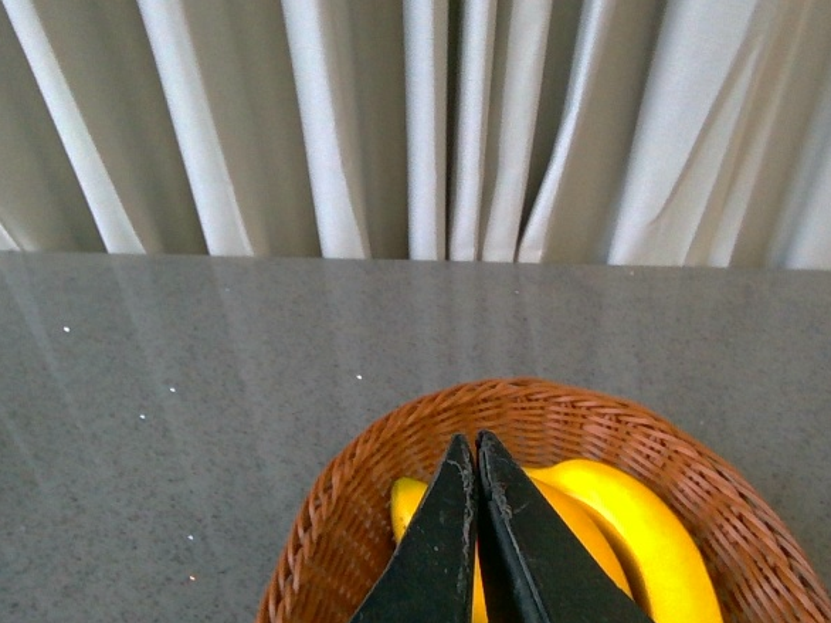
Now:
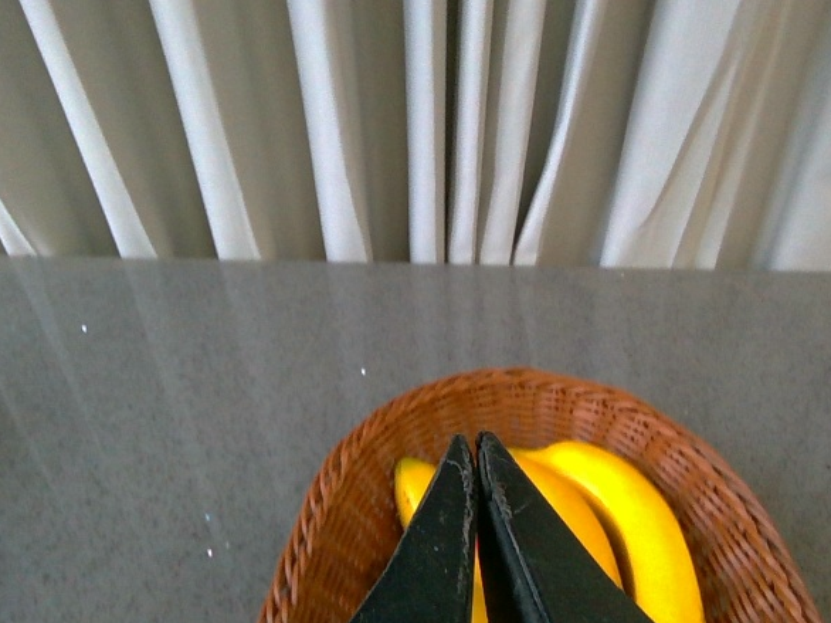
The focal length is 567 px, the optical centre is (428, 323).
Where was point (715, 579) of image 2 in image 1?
[741, 617]
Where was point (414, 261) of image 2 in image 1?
[414, 258]
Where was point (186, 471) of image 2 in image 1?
[169, 487]
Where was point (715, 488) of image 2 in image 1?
[740, 516]
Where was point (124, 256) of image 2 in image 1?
[110, 251]
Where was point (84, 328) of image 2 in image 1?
[66, 329]
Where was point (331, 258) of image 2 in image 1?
[326, 255]
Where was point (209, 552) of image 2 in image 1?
[191, 578]
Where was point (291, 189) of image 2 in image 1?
[285, 182]
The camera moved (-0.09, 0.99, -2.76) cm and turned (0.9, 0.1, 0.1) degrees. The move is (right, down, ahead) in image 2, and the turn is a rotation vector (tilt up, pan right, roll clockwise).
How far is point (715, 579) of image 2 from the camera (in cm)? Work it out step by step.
Same point in image 1: (741, 617)
Lens distortion: small
Corrected for the turn = (741, 617) rotated by (-0.9, -0.1, -0.1) degrees = (743, 628)
Parallax in y = 628 − 579 = 49 px
Pixels from centre = 628 − 323 = 305 px
Depth = (focal length × move down − pixels from centre × move ahead) ÷ parallax = (567 × 0.99 − 305 × (-2.76)) ÷ 49 = (561.33 − (-841.8)) ÷ 49 = 1403.13 ÷ 49 = 28.6 cm
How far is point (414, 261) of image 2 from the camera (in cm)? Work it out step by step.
Same point in image 1: (414, 258)
Lens distortion: small
Corrected for the turn = (414, 258) rotated by (-0.9, -0.1, -0.1) degrees = (413, 267)
Parallax in y = 267 − 261 = 6 px, too small to triangulate
Depth by eye ≈ 67.7 cm
